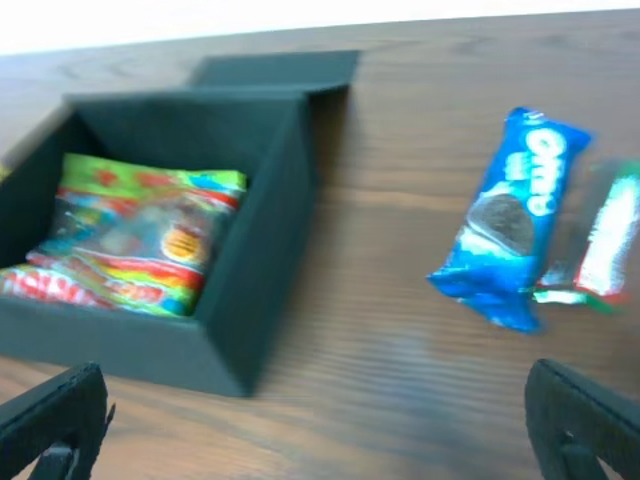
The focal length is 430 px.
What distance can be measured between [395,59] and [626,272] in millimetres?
324

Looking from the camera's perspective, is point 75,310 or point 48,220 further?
point 48,220

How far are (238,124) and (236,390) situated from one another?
18.7 cm

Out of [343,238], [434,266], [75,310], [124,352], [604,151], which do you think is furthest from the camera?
[604,151]

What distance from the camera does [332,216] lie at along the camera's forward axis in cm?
32.3

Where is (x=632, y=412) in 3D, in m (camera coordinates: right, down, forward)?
(0.050, 0.028, 0.070)

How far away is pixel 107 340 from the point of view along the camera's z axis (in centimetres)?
20.6

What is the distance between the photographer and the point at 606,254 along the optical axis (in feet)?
0.786

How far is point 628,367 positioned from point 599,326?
0.97 inches

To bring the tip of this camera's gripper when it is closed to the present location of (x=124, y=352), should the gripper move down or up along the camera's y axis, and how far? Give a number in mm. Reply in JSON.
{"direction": "down", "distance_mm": 22}

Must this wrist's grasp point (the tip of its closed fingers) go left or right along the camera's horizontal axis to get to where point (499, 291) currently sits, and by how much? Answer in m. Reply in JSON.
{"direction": "right", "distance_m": 0.096}

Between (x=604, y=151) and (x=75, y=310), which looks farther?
(x=604, y=151)

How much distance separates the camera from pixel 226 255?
204mm

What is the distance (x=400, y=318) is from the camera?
258mm

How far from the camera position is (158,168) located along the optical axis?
35.9cm

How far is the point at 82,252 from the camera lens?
0.954 ft

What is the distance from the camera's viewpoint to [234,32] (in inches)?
23.48

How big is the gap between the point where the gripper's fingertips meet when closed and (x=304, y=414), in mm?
144

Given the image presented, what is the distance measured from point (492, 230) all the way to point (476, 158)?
127 mm

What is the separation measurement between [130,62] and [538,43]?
1.655 feet

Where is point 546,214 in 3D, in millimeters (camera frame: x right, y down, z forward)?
(131, -15, 253)

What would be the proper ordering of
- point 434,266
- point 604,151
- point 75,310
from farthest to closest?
point 604,151 → point 434,266 → point 75,310

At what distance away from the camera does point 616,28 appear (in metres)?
0.457

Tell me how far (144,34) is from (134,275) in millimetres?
518

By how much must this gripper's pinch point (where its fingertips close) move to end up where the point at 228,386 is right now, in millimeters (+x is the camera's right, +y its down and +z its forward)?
(-45, 42, 129)

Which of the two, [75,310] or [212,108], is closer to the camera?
[75,310]

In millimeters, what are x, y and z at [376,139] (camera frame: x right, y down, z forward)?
(50, -89, 381)
